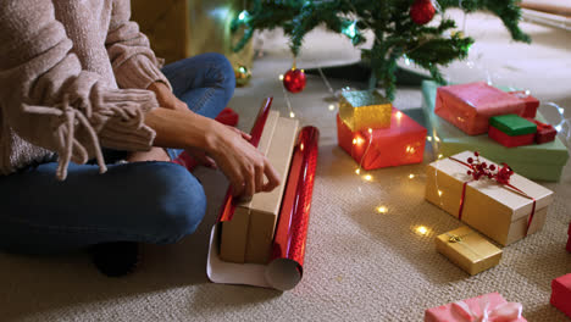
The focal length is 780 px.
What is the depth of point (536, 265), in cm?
172.6
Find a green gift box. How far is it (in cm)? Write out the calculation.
Position in the image: (513, 125)
Opposite edges: (489, 120), (536, 129)
Apparent size = √((536 - 489)² + (129 - 120)²) = 48 px
True size ≈ 12.4 cm
Distance from the camera = focal length · true size / apparent size = 780 · 12.4 / 48 = 201.5 cm
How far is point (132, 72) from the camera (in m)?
1.74
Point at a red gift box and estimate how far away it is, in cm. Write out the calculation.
Position in the image: (475, 105)
Opposite edges: (434, 106), (525, 105)
Apparent size = √((525 - 434)² + (106 - 105)²) = 91 px
True size ≈ 24.8 cm
Distance from the camera = focal length · true size / apparent size = 780 · 24.8 / 91 = 212.6 cm
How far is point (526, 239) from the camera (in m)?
1.81
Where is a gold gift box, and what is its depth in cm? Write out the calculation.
Position in the image: (487, 200)
Opposite edges: (427, 177), (544, 222)
Apparent size = √((544 - 427)² + (222 - 177)²) = 125 px
True size ≈ 29.1 cm
Distance from the camera = focal length · true size / apparent size = 780 · 29.1 / 125 = 181.6 cm
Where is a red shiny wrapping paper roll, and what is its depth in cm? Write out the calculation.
Position in the image: (287, 221)
Opposite edges: (253, 284), (306, 128)
Apparent size = √((306 - 253)² + (284 - 128)²) = 165 px
True size ≈ 35.6 cm
Distance from the camera = focal length · true size / apparent size = 780 · 35.6 / 165 = 168.3 cm
